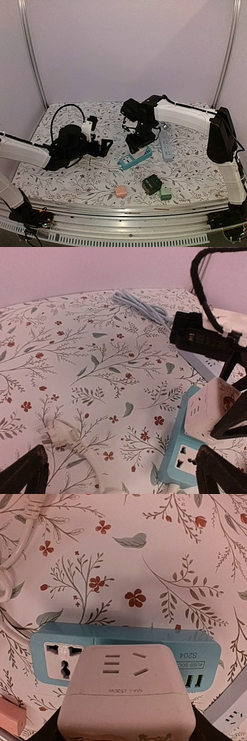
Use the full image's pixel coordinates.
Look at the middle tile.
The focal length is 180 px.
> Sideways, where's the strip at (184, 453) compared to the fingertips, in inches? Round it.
3 in to the right
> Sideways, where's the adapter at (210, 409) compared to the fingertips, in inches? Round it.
4 in to the right
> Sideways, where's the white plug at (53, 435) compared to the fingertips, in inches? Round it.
3 in to the left
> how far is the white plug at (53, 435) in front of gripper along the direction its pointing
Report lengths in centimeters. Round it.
9 cm
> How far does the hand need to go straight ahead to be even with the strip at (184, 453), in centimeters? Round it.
7 cm
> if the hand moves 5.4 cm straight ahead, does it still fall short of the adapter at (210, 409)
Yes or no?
Yes
